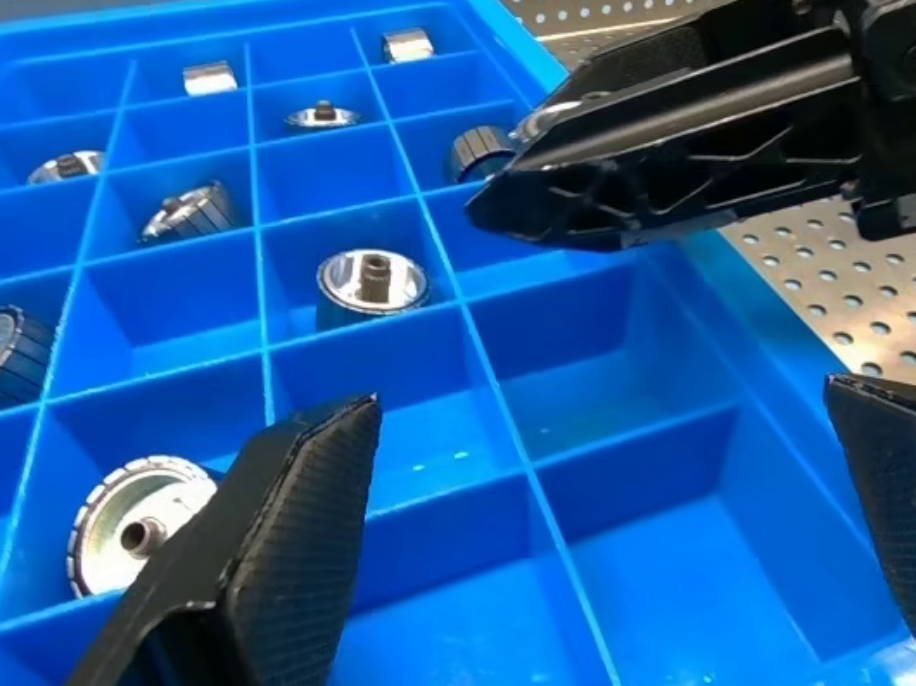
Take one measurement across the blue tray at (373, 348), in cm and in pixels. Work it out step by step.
Physical span ≈ 19.0 cm
Edge pixels: (56, 348), (821, 348)
Span in pixels = 821 − 56 = 765 px
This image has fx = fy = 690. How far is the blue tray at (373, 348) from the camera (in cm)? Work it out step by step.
Distance = focal length × physical span / span in pixels = 690 × 19.0 / 765 = 17.1 cm
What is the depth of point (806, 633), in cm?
16.0
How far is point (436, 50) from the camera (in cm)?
34.2
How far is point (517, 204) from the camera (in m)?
0.141
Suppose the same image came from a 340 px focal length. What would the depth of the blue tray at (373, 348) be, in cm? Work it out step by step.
Distance = focal length × physical span / span in pixels = 340 × 19.0 / 765 = 8.4 cm
